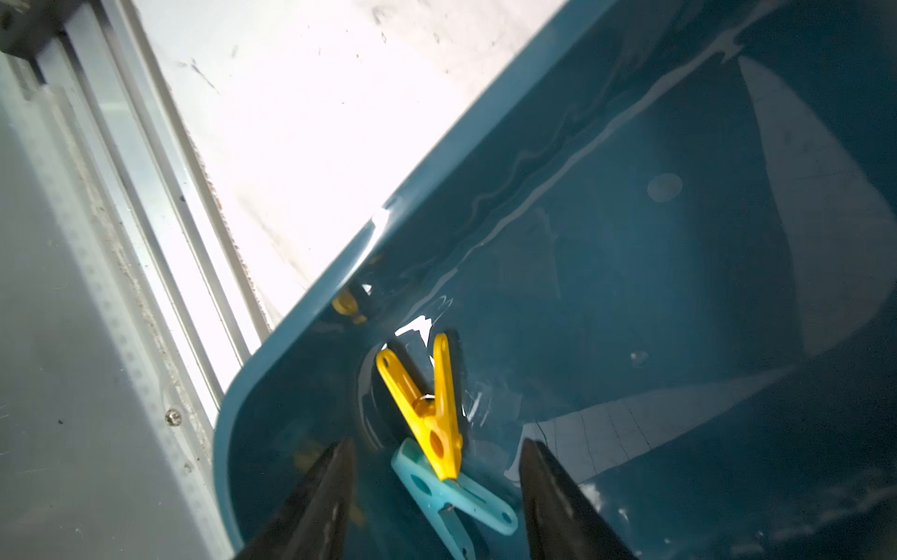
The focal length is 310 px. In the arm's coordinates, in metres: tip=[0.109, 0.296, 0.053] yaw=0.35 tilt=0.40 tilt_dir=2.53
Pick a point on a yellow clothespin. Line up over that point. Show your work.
Yellow clothespin: pixel (427, 413)
Going straight down, the gripper lands at: (462, 395)
Offset right in the image ≈ -0.013 m
Offset up in the image ≈ -0.006 m
Image right, in the arm's axes = (cos(yaw), sin(yaw)) = (cos(0.35), sin(0.35)) = (0.939, 0.343)
Image up, in the arm's axes = (-sin(yaw), cos(yaw)) = (-0.343, 0.939)
Move = offset right * image right + offset up * image up = -0.013 * (0.939, 0.343) + (-0.006) * (-0.343, 0.939) = (-0.010, -0.010) m
New position = tip + move = (0.109, 0.296) + (-0.010, -0.010) = (0.099, 0.286) m
Distance to move = sqrt((-0.010)^2 + (-0.010)^2) = 0.014 m
Lined up to begin with (within 0.02 m)? 0.014 < 0.02, so yes
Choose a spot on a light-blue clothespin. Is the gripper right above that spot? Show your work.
Light-blue clothespin: pixel (452, 495)
Going straight down, the gripper lands at: (462, 395)
Offset right in the image ≈ -0.002 m
Offset up in the image ≈ -0.037 m
Image right, in the arm's axes = (cos(yaw), sin(yaw)) = (cos(0.35), sin(0.35)) = (0.939, 0.343)
Image up, in the arm's axes = (-sin(yaw), cos(yaw)) = (-0.343, 0.939)
Move = offset right * image right + offset up * image up = -0.002 * (0.939, 0.343) + (-0.037) * (-0.343, 0.939) = (0.011, -0.035) m
New position = tip + move = (0.109, 0.296) + (0.011, -0.035) = (0.120, 0.261) m
Distance to move = sqrt(0.011^2 + (-0.035)^2) = 0.037 m
Lined up (within 0.02 m)? 0.037 >= 0.02, so no
